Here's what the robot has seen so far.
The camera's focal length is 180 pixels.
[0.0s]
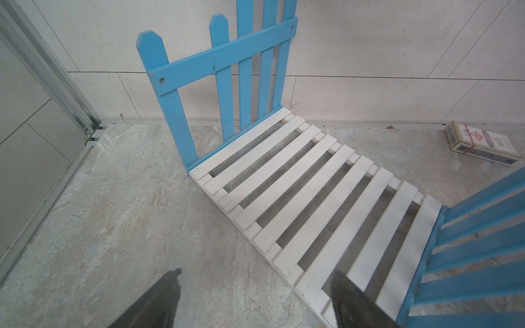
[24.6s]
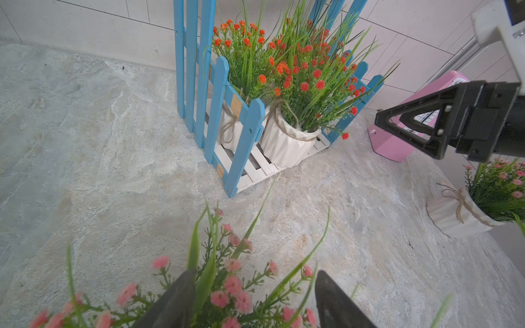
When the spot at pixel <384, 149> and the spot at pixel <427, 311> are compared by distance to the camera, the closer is the spot at pixel <427, 311>.
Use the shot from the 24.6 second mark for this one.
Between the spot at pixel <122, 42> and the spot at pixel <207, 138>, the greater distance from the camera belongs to the spot at pixel <122, 42>.
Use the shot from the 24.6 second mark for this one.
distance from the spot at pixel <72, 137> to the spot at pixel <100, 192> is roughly 0.106 meters
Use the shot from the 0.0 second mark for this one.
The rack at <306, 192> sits 0.253 meters from the camera.
